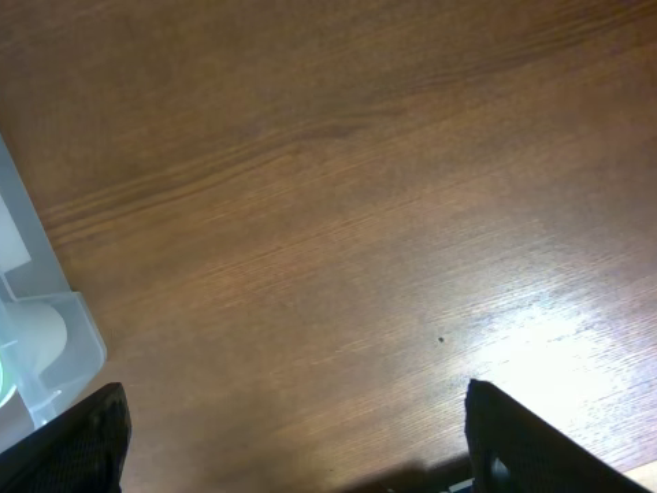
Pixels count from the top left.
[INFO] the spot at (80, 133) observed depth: 37.1 cm
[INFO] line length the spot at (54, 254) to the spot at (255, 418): 23.4 cm
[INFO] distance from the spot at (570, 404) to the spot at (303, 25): 41.5 cm
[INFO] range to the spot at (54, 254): 37.4 cm
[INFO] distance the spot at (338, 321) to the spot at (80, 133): 28.3 cm
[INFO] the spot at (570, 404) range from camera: 42.2 cm
